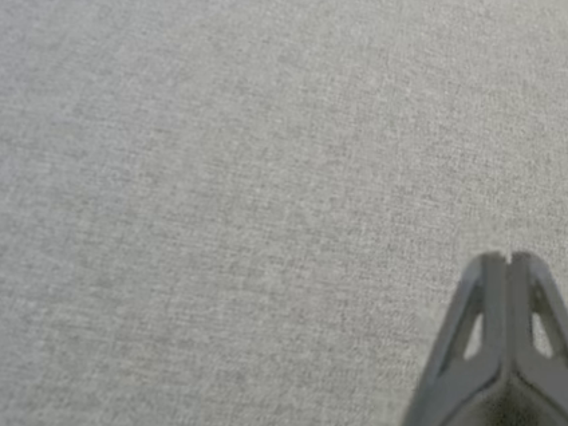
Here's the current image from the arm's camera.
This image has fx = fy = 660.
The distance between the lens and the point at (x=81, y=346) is 7.2 in.
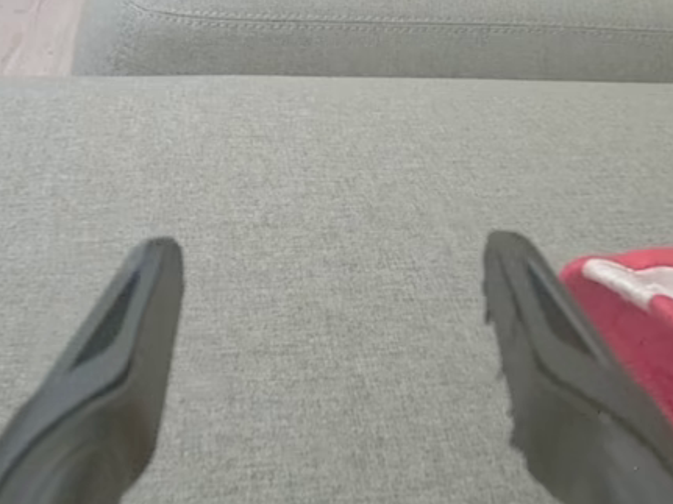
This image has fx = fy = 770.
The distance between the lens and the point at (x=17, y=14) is 50.1 in.
